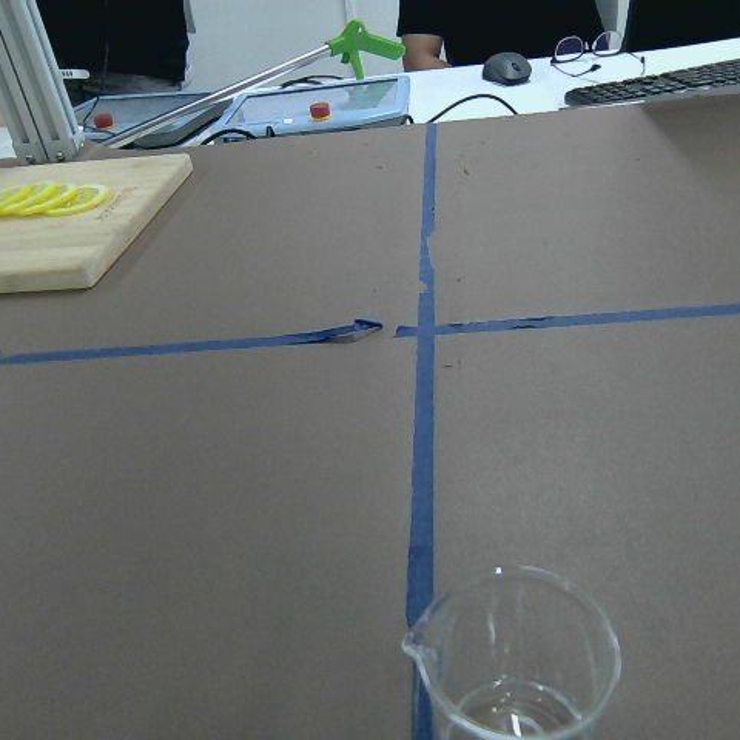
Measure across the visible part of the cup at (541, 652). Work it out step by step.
True size ≈ 7.2 cm
Opposite edges: (406, 652), (618, 652)
Size in pixels = 618 - 406 = 212 px
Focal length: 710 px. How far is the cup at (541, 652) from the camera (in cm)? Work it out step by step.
Distance from the camera = focal length * true size / size in pixels = 710 * 7.2 / 212 = 24.1 cm
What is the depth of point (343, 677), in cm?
24.3
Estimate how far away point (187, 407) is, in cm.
37.8
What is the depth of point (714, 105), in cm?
69.0
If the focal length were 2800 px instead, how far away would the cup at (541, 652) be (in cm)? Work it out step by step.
Distance from the camera = focal length * true size / size in pixels = 2800 * 7.2 / 212 = 95.1 cm
